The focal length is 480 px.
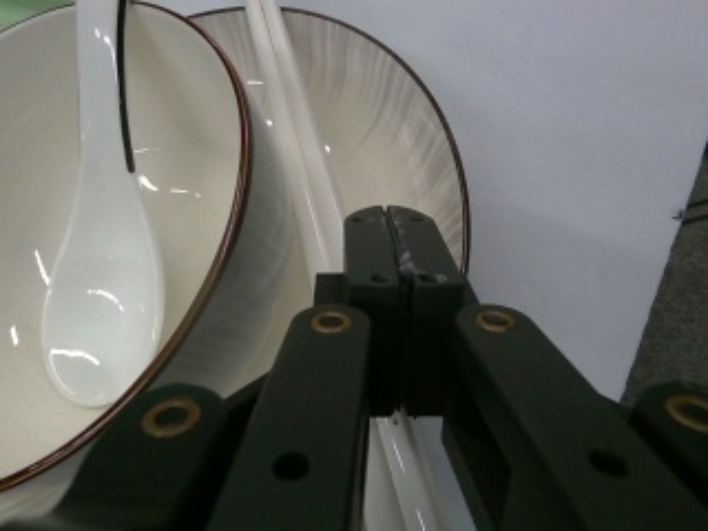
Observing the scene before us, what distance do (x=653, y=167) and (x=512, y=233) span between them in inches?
1.81

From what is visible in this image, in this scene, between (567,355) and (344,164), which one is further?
(344,164)

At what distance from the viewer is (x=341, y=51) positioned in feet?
0.515

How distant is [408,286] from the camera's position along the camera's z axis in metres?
0.086

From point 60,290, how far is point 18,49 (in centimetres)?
6.6

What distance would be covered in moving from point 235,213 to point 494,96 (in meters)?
0.116

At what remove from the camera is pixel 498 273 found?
0.472 feet

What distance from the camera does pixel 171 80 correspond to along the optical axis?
130 mm

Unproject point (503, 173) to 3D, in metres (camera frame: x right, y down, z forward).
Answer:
(0.048, -0.030, 0.155)

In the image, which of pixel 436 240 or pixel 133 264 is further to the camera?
pixel 133 264

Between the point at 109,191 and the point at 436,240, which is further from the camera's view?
the point at 109,191

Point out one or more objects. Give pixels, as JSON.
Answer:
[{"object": "white chopstick", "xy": [293, 144]}]

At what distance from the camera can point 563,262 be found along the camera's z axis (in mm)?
140

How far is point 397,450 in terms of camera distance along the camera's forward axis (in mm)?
93

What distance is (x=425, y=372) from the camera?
0.087 m

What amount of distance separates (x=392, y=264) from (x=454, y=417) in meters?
0.029

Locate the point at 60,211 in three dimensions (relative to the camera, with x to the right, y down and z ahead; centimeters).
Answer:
(-9.1, -1.7, 14.8)

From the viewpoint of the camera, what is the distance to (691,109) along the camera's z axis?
0.476 feet
